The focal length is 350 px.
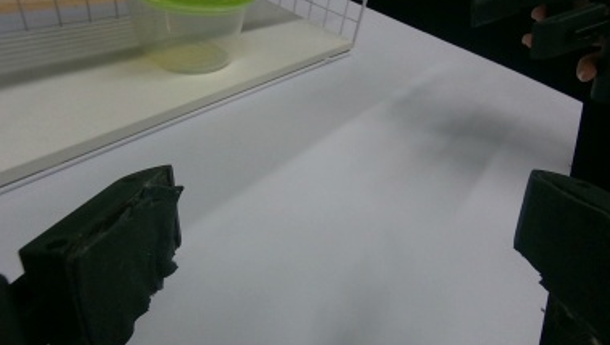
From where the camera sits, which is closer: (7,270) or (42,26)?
(7,270)

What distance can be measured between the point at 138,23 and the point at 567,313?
0.998 feet

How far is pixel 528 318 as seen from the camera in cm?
19.6

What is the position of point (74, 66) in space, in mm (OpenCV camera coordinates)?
(-176, -81, 269)

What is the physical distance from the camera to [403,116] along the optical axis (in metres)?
0.343

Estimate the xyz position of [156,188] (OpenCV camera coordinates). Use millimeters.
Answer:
(-33, 4, 78)

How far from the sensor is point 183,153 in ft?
0.800

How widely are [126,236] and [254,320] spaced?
116mm

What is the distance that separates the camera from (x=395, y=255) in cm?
21.2

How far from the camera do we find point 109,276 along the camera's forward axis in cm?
6.4

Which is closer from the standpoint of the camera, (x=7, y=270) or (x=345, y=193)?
(x=7, y=270)

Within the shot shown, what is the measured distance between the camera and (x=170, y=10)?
0.242m

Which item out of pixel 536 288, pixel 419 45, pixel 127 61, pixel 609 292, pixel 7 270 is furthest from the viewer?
pixel 419 45

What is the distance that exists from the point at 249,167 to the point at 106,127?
9.5cm

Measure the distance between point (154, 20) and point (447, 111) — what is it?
29.0cm

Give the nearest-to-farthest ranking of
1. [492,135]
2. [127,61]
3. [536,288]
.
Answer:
[536,288] → [127,61] → [492,135]

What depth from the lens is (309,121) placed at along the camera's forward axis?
30.3 centimetres

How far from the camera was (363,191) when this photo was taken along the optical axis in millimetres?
250

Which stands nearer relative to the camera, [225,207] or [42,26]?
[225,207]

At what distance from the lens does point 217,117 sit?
11.08 inches

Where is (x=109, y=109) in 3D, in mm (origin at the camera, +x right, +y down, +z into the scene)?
(-133, -43, 240)

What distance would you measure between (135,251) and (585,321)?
91mm

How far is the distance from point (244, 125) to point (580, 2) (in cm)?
28.5
